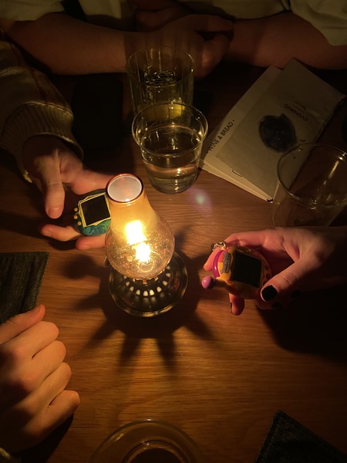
How long is the glass of water @ (170, 143), as best you can tell? Roughly is fine. Tell me briefly.
=> Probably 0.11 metres.
The white book cover @ (268, 127) and the perforated metal lamp base @ (150, 290): which is further from the camera? Answer in a sentence.
=> My answer is the white book cover.
Quick check: width of the glass of water @ (170, 143)? Roughly is fine. Tell me briefly.
=> Probably around 0.07 metres.
What is the depth value of the glass of water @ (170, 143)? Roughly is fine. Tell me briefly.
=> 0.58 metres or so.
